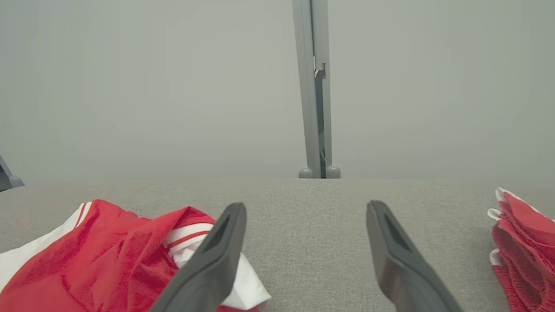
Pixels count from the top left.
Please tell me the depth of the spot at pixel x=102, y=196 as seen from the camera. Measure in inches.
20.3 inches
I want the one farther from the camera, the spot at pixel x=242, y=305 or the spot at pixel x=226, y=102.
the spot at pixel x=226, y=102
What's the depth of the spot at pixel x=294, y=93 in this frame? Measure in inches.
28.7 inches
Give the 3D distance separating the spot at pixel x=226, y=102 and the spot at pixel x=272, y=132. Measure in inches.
5.3 inches
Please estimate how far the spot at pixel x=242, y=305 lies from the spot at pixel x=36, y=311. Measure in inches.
6.4 inches
